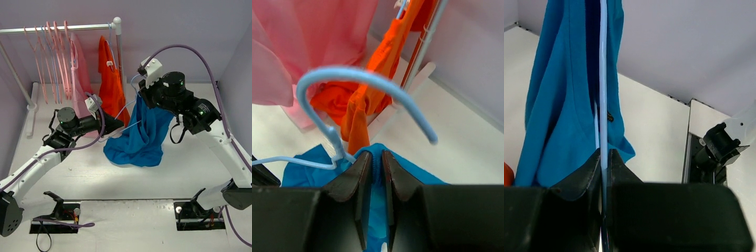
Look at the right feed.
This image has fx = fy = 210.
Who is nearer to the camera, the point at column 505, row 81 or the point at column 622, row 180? point at column 622, row 180
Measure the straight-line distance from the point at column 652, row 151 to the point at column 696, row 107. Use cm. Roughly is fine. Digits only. 31
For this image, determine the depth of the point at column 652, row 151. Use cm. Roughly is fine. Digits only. 56
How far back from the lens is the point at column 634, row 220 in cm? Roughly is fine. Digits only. 3
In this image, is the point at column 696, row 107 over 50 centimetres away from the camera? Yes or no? yes
